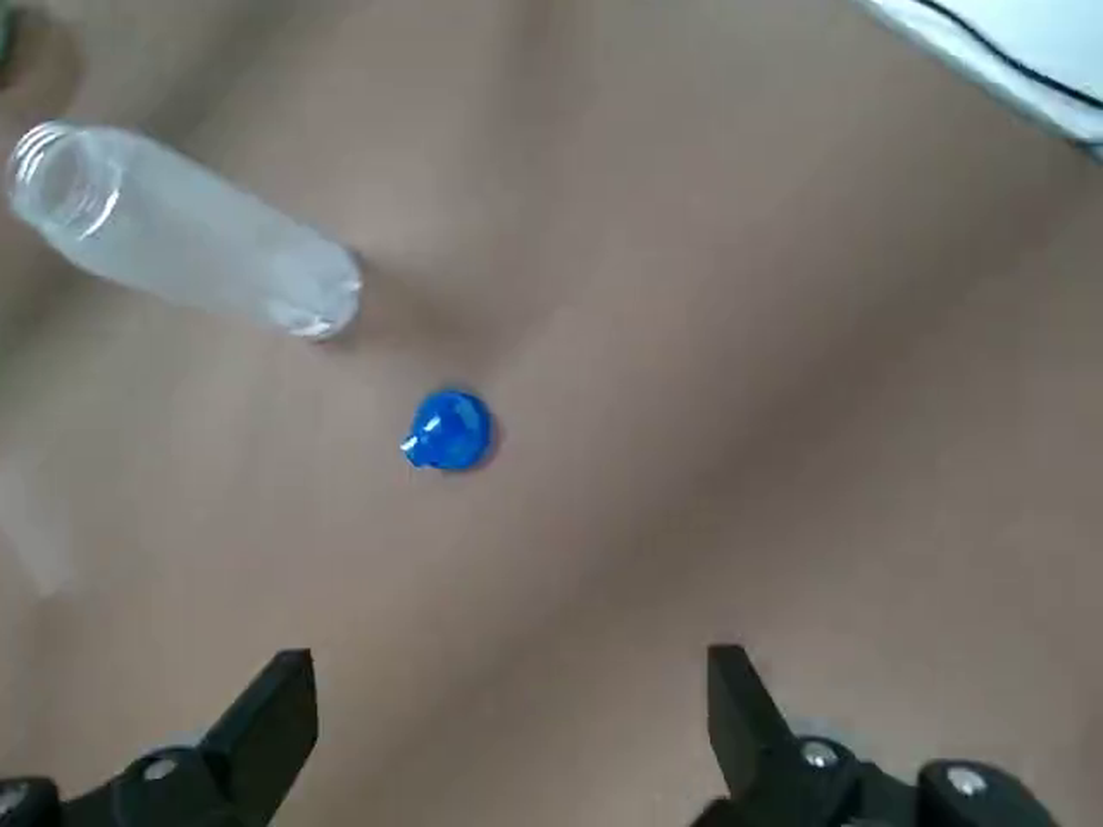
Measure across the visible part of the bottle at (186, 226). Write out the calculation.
Physical size ≈ 8.6 cm
Edges: (155, 293), (212, 173)
Apparent size = sqrt((212 - 155)^2 + (293 - 173)^2) = 133 px
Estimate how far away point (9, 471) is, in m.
0.675
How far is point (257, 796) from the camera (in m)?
0.112
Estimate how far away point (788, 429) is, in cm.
45.7
